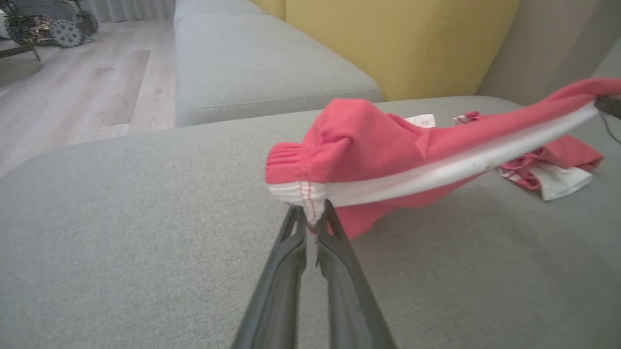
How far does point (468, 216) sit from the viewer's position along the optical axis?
0.880 feet

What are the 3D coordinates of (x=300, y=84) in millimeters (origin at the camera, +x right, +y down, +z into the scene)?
(-26, -256, 599)

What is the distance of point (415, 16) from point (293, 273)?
0.739 metres

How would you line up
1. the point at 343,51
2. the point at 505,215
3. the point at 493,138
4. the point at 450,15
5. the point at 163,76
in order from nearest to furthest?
the point at 493,138 < the point at 505,215 < the point at 450,15 < the point at 343,51 < the point at 163,76

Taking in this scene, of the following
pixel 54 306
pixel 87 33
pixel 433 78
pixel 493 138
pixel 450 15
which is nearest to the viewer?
pixel 493 138

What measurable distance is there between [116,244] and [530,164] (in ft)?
1.603

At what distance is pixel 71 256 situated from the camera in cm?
20.6

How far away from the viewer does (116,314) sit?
0.176 metres

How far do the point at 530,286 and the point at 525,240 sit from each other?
0.055m

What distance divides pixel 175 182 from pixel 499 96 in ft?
2.970

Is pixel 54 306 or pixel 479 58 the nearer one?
pixel 54 306

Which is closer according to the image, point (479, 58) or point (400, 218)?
point (400, 218)

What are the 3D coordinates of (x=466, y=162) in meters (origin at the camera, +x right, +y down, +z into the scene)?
(0.081, -0.012, 0.122)

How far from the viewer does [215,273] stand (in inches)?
8.01

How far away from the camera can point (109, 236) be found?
0.731ft

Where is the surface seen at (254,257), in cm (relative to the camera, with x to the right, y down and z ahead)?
(-5.0, 6.5, 21.6)

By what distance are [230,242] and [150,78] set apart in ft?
5.424

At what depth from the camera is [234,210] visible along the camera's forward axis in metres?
0.251

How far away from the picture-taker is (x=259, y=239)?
229 mm

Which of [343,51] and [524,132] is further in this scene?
[343,51]

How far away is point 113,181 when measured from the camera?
27.8cm

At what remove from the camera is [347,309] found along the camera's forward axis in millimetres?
62

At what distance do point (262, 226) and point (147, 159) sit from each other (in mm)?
199
